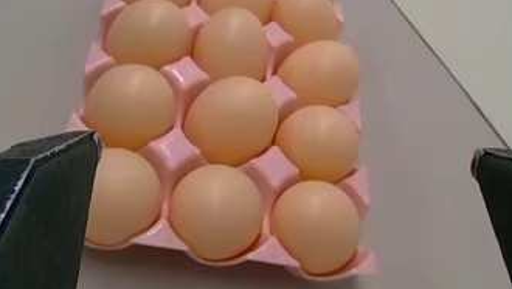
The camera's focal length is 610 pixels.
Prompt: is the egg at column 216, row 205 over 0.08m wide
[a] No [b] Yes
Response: [a] No

